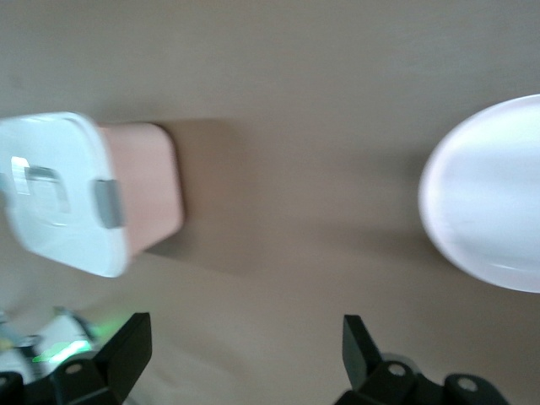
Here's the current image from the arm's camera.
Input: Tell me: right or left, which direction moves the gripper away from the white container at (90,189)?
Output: right
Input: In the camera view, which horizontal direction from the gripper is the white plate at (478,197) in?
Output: right
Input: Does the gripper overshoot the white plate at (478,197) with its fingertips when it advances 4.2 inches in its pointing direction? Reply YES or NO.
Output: NO
